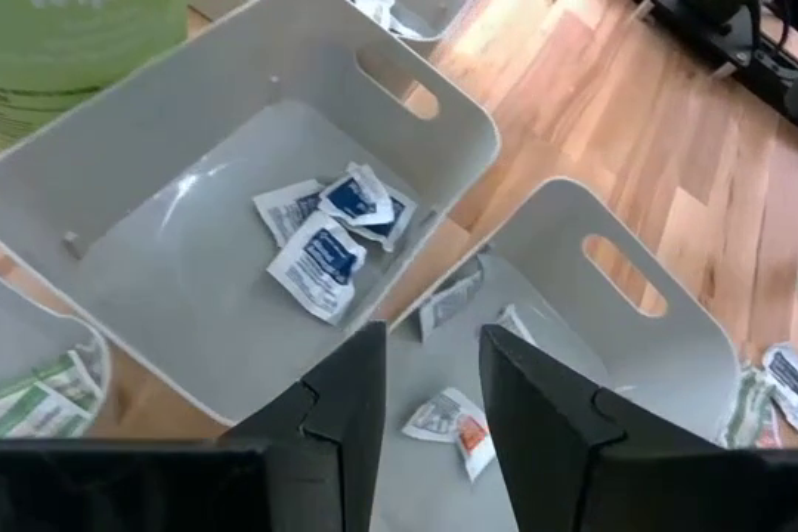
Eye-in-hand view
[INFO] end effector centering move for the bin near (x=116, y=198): left by 0.145 m, up by 0.009 m
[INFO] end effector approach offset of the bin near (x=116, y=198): 0.131 m
